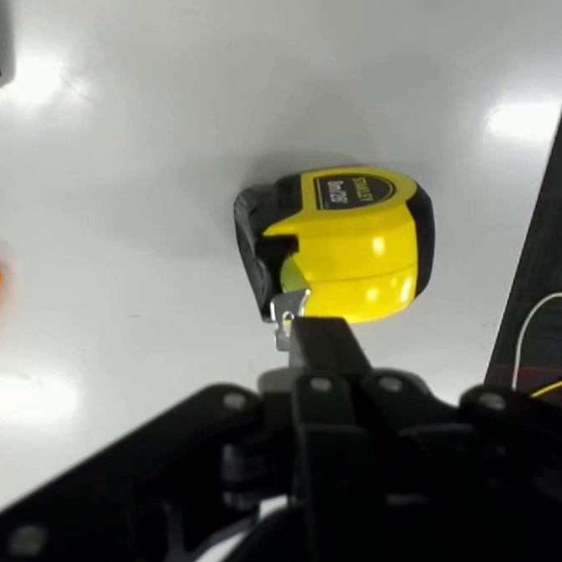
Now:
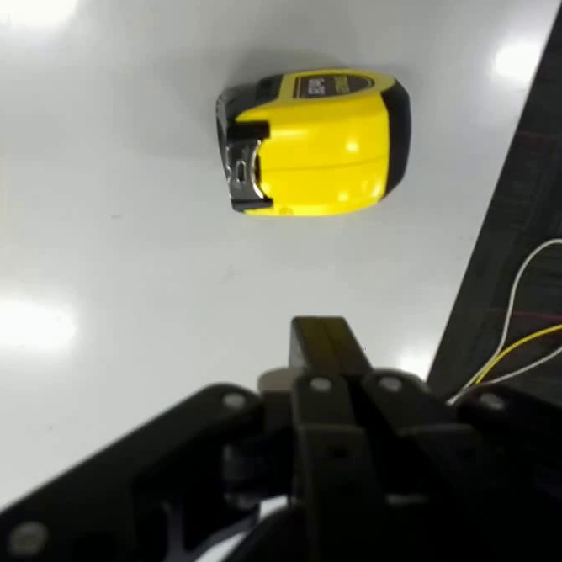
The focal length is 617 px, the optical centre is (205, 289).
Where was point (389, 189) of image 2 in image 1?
[417, 294]
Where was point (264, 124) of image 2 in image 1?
[292, 238]
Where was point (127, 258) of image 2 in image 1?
[146, 357]
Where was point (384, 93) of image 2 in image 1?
[408, 202]
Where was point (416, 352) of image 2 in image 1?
hidden
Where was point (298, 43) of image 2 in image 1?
[313, 144]
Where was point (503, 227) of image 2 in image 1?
hidden
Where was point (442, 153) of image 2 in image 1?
[460, 244]
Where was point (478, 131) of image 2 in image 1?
[495, 221]
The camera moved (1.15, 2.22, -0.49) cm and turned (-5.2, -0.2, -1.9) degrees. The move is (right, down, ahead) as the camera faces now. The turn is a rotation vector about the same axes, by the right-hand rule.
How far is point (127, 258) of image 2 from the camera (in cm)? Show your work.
Same point in image 1: (146, 357)
Lens distortion: small
With the camera's turn undone = (146, 357) rotated by (5.2, 0.2, 1.9) degrees = (147, 299)
Shift in y = 299 - 258 = 41 px
Pixels from centre = 299 - 289 = 10 px
Depth = (focal length · move down - pixels from centre · move ahead) / shift = (617 · 2.22 - 10 · (-0.49)) / 41 = (1369.74 - (-4.9)) / 41 = 1374.64 / 41 = 33.5 cm
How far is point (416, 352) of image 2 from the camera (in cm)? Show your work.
Same point in image 1: hidden, so can't triangulate
Depth by eye ≈ 36.6 cm
